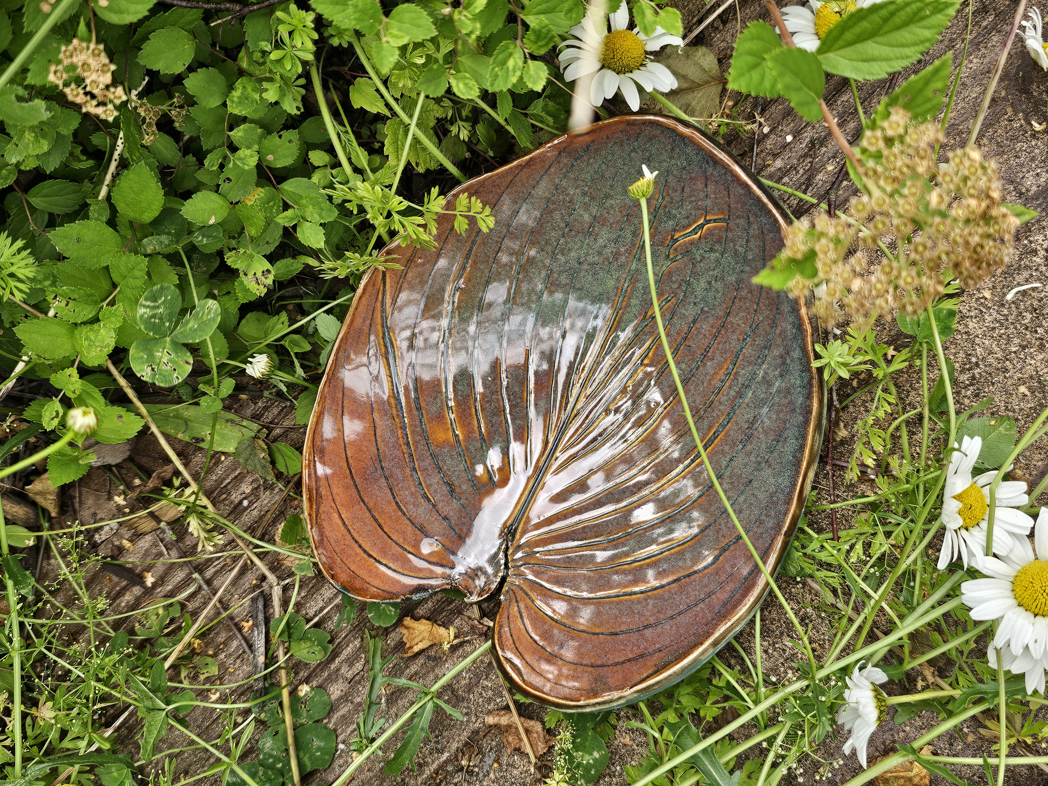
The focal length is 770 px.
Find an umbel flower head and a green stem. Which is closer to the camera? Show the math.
Umbel flower head: at (905, 227), depth ≈ 23.0 cm
Green stem: at (701, 449), depth ≈ 29.7 cm
Depths: 23.0 < 29.7
Closer: umbel flower head
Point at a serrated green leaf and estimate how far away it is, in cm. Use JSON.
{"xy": [755, 61], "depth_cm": 25.4}
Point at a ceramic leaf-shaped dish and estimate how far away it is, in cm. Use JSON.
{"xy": [576, 414], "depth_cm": 33.9}
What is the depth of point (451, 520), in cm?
33.9
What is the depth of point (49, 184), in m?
0.344
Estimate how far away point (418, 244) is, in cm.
33.9
